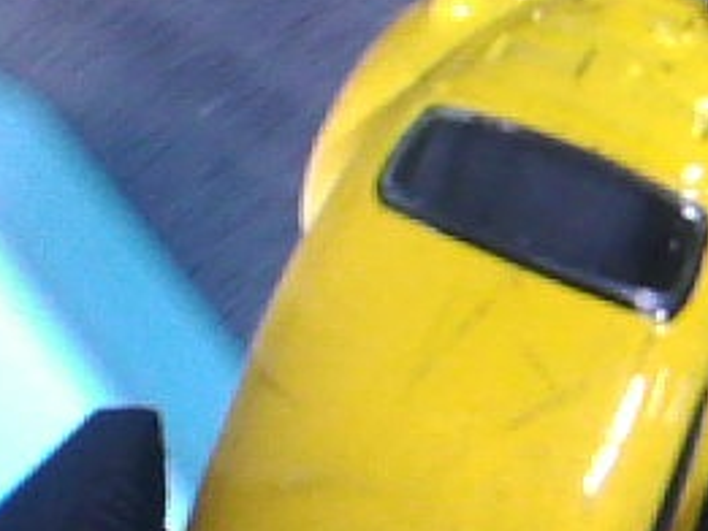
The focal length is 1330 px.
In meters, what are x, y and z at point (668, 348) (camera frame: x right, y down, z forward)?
(0.023, 0.006, 0.099)

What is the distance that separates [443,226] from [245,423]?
0.022 metres

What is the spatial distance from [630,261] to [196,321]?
0.809ft

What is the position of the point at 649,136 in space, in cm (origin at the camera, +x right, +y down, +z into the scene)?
(2.3, -1.0, 10.2)

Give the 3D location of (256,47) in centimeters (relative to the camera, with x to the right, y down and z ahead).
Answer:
(-2.6, -5.7, 35.0)

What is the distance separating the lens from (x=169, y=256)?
1.153 feet

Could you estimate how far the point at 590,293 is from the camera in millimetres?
99

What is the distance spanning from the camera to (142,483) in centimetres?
11.0

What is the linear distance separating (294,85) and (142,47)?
0.149 ft

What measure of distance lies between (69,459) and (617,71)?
5.2 centimetres

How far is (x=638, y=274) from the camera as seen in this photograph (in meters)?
0.099

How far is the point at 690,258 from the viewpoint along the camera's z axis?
10.0 centimetres

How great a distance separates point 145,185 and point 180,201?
0.036 ft

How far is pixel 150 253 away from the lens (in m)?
0.348

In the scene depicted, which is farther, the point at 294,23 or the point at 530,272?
the point at 294,23

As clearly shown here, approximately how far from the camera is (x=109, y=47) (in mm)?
364

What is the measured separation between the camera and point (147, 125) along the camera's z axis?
35.8 cm

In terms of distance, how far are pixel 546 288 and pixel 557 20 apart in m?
0.023

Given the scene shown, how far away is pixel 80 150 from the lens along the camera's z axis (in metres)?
0.364

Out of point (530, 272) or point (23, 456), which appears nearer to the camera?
point (530, 272)
